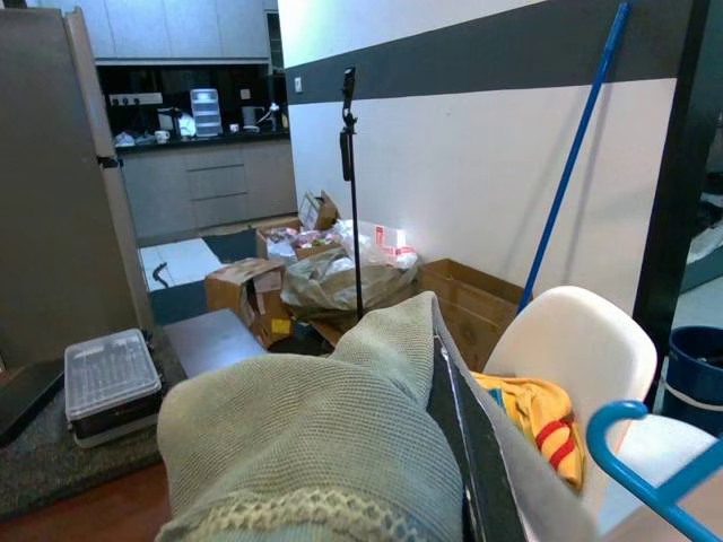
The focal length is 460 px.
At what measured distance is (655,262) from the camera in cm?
116.6

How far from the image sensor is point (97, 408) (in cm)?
48.8

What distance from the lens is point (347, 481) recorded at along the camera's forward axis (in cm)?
6.3

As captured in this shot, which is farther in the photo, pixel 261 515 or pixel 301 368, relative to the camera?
pixel 301 368

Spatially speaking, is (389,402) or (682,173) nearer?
(389,402)

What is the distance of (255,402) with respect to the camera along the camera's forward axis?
0.293 ft

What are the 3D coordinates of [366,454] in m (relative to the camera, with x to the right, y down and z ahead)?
(0.000, 0.027, 0.065)

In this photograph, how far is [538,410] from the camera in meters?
0.628

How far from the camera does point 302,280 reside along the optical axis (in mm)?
1758

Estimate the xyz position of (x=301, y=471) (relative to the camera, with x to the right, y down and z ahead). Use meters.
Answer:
(-0.009, 0.029, 0.066)

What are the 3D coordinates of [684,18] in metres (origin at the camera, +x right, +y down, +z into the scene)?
(0.680, -0.531, 0.983)

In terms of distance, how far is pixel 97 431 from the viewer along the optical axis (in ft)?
1.622

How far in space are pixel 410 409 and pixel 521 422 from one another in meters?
0.623

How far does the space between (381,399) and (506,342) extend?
74.8 cm

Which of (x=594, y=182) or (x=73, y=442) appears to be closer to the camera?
(x=73, y=442)

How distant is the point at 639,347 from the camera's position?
551 mm

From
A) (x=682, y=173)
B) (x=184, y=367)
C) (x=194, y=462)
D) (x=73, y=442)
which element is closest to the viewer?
(x=194, y=462)

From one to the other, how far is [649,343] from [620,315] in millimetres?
63

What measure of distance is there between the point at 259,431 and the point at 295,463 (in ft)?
0.058

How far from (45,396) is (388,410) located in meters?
0.683

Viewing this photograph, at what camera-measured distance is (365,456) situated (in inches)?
2.56

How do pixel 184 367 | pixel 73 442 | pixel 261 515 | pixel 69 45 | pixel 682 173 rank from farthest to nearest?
pixel 69 45, pixel 682 173, pixel 184 367, pixel 73 442, pixel 261 515
